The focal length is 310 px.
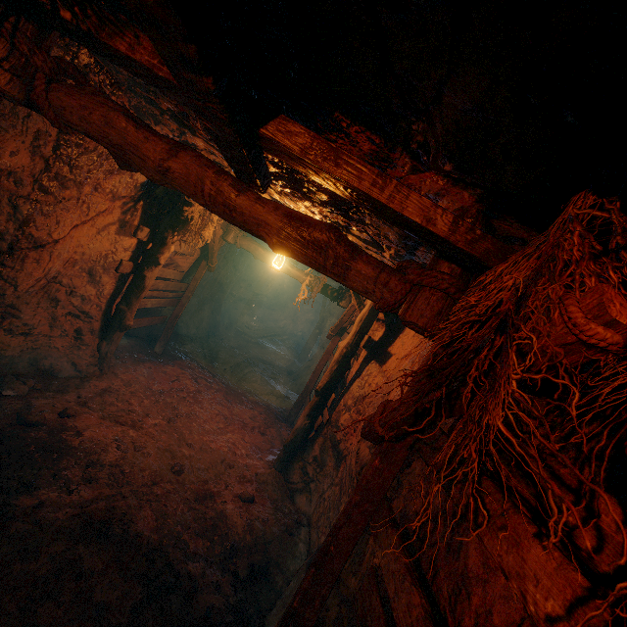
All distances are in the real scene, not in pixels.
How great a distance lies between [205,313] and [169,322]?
330 centimetres

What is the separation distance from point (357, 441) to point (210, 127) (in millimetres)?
4025

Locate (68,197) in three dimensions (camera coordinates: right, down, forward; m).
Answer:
(-3.27, -1.54, 4.17)

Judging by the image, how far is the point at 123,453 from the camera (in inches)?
178

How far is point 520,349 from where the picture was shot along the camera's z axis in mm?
1294

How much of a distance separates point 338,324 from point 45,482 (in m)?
6.16

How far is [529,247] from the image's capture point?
1.43 m

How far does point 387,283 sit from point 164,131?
13.3ft

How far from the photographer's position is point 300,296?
7.69 m

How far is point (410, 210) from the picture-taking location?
191 centimetres

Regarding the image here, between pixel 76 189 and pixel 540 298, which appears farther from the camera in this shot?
pixel 76 189

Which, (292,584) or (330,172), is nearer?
(330,172)

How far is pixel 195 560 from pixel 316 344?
1950 centimetres

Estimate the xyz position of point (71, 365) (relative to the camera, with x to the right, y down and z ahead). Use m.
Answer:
(-4.41, 0.95, 5.70)

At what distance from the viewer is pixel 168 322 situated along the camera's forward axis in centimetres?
870

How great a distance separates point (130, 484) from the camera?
161 inches

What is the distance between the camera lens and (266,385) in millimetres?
10914

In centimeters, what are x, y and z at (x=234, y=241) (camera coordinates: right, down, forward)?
(-216, -198, 860)

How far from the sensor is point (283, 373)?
13406mm

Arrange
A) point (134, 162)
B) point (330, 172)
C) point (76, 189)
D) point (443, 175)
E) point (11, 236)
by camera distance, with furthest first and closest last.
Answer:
1. point (76, 189)
2. point (11, 236)
3. point (134, 162)
4. point (443, 175)
5. point (330, 172)

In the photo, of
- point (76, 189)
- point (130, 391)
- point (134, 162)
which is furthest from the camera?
point (130, 391)

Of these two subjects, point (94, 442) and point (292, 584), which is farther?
point (94, 442)

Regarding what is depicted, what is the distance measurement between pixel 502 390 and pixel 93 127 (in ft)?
10.7
